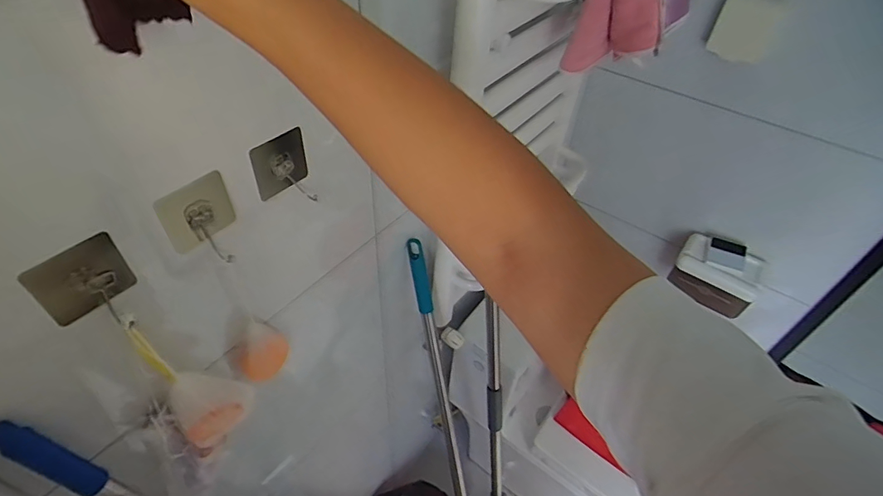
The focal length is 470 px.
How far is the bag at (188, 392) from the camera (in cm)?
48.2
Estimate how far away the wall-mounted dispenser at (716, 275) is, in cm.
117.9
